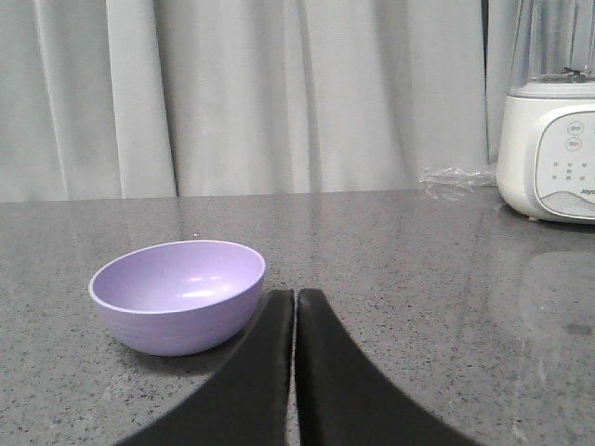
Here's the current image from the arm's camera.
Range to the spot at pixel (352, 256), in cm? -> 52.9
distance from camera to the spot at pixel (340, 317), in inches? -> 15.7
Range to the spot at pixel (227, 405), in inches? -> 2.7
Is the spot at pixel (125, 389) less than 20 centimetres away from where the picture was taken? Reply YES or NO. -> NO
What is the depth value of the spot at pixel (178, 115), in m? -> 0.789
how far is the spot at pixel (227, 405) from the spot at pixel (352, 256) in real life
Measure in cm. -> 46.8
